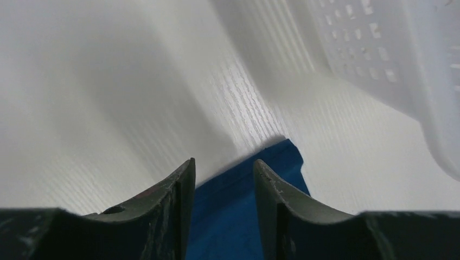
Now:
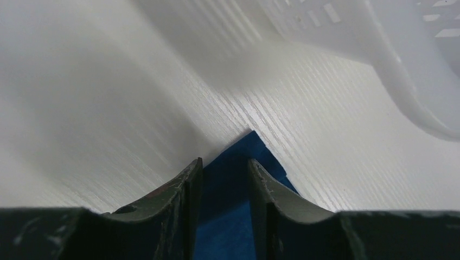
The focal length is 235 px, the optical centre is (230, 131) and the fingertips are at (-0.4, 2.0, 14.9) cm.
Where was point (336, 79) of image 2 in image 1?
[366, 116]
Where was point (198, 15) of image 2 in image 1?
[269, 41]
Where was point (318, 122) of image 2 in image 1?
[343, 148]
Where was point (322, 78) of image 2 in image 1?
[355, 112]
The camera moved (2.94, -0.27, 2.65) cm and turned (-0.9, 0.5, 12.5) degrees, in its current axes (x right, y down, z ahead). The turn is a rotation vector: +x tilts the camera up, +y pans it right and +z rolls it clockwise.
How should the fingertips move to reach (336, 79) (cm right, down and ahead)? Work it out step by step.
Match in image 1: (366, 116)
Lens distortion: small
With the camera's turn undone = (366, 116) rotated by (0.9, -0.5, -12.5) degrees = (357, 84)
Parallax in x = 357 - 336 = 21 px
Pixels from centre = 357 - 230 = 127 px
Depth = (focal length * move right - pixels from centre * move ahead) / parallax = (235 * 2.94 - 127 * 2.65) / 21 = (690.9 - 336.55) / 21 = 354.35 / 21 = 16.9 cm
Right of the camera = (x - centre x) * depth / focal length = (336 - 230) * 16.9 / 235 = 7.6 cm
Down from the camera = (y - centre y) * depth / focal length = (79 - 131) * 16.9 / 235 = -3.7 cm
Offset = (right, down, depth) - fingertips = (7.6, -3.7, 16.9) - (-0.4, 2.0, 14.9) = (8.0, -5.7, 2.0) cm
Is that point where the fingertips would close? no
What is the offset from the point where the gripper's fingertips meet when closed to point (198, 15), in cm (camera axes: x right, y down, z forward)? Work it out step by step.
Match in image 1: (269, 41)
Lens distortion: small
With the camera's turn undone = (269, 41) rotated by (0.9, -0.5, -12.5) degrees = (246, 31)
Parallax in x = 246 - 198 = 48 px
Pixels from centre = 246 - 230 = 16 px
Depth = (focal length * move right - pixels from centre * move ahead) / parallax = (235 * 2.94 - 16 * 2.65) / 48 = (690.9 - 42.4) / 48 = 648.5 / 48 = 13.5 cm
Right of the camera = (x - centre x) * depth / focal length = (198 - 230) * 13.5 / 235 = -1.8 cm
Down from the camera = (y - centre y) * depth / focal length = (15 - 131) * 13.5 / 235 = -6.7 cm
Offset = (right, down, depth) - fingertips = (-1.8, -6.7, 13.5) - (-0.4, 2.0, 14.9) = (-1.4, -8.7, -1.4) cm
Is that point where the fingertips would close? no
